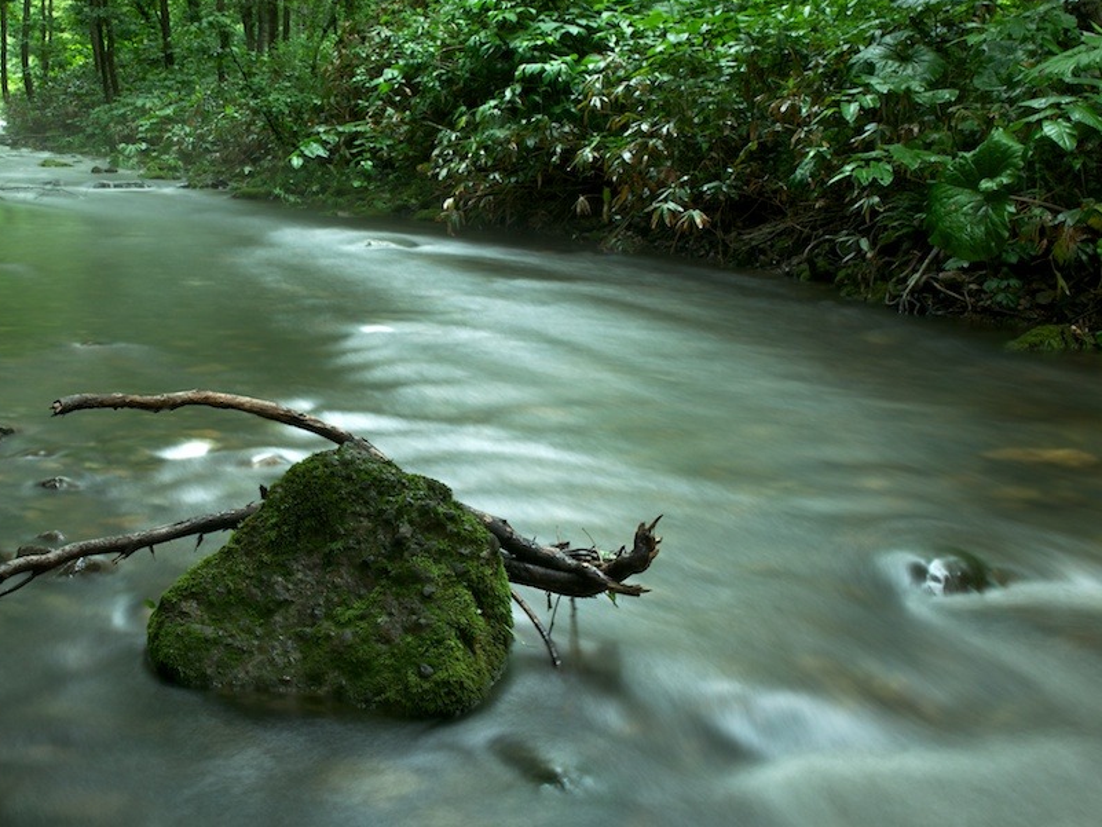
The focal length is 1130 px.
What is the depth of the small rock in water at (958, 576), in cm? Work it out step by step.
Opposite edges: (911, 575), (992, 569)
Actual size ~ 27.4 cm
Apparent size = sqrt((992 - 911)**2 + (575 - 569)**2) = 81 px
Depth = focal length * actual size / apparent size = 1130 * 27.4 / 81 = 382.2 cm
